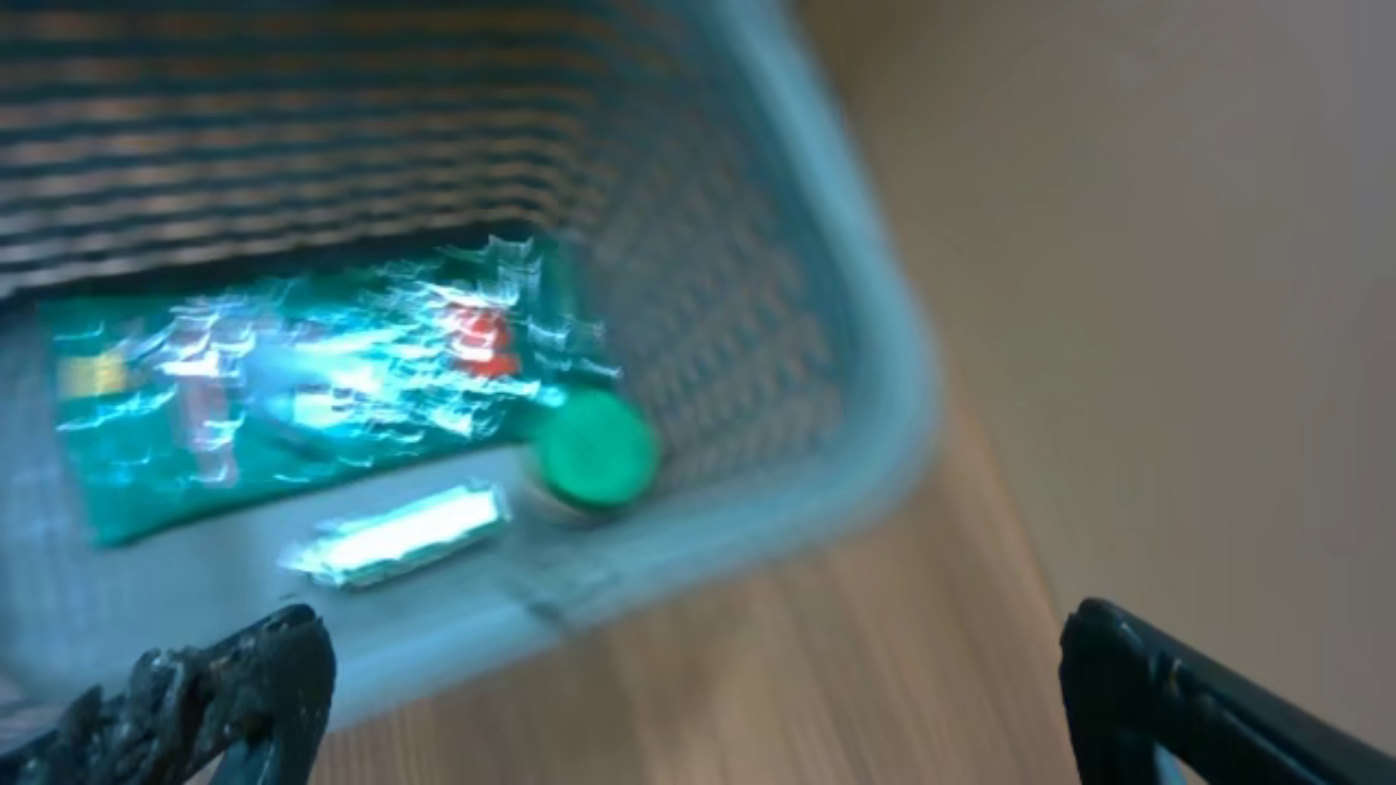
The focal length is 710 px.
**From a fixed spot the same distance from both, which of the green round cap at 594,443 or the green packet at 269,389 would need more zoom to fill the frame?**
The green round cap

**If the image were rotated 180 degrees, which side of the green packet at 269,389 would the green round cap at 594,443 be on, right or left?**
Left

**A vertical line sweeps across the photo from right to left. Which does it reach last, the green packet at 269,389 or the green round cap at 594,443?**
The green packet

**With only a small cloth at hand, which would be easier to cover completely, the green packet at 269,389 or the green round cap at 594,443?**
The green round cap

